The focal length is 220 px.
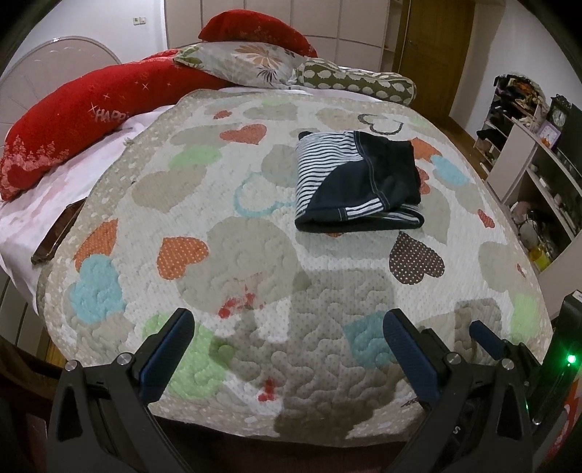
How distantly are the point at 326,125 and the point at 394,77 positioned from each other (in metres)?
0.444

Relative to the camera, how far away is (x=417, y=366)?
2.79 inches

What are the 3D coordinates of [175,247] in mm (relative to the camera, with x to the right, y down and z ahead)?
(-123, 4, 220)

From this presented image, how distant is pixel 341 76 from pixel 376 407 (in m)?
0.809

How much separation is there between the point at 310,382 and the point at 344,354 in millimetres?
37

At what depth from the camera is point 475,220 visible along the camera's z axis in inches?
10.46

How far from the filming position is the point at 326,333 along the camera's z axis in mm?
176

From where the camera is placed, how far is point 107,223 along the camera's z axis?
0.241m

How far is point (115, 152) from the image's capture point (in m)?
0.382

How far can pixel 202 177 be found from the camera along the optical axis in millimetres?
298

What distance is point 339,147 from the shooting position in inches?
10.23

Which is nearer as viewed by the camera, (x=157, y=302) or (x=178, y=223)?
(x=157, y=302)

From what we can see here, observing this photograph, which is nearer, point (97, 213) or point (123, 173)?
point (97, 213)

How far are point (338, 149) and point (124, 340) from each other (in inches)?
12.65

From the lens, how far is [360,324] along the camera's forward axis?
0.587 ft

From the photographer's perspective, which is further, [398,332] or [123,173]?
[123,173]

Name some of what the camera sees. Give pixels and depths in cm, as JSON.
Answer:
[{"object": "pants", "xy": [358, 182], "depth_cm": 22.9}, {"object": "quilted bed", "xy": [255, 291], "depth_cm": 19.6}, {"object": "pillows", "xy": [251, 62], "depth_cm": 52.9}, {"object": "quilt", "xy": [226, 204], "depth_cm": 26.3}]

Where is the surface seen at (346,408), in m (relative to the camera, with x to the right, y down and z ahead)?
(0.049, 0.138, 0.147)
